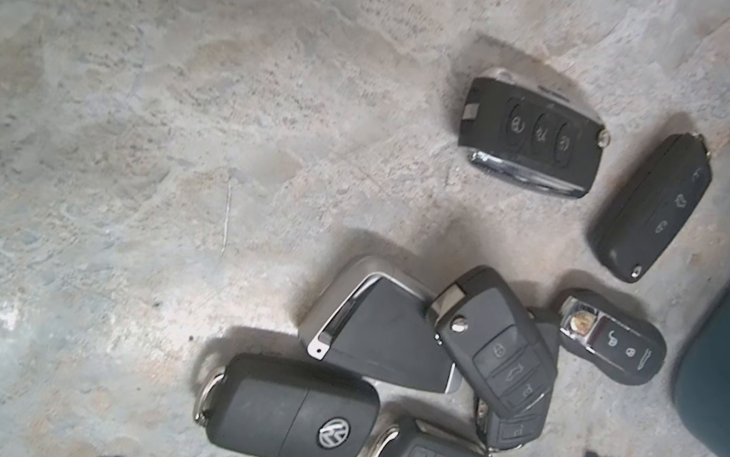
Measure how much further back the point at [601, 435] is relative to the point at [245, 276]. Approximately 0.114 meters.
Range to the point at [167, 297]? 0.158 meters from the camera.
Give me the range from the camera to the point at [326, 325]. Somewhere near 0.171 meters.
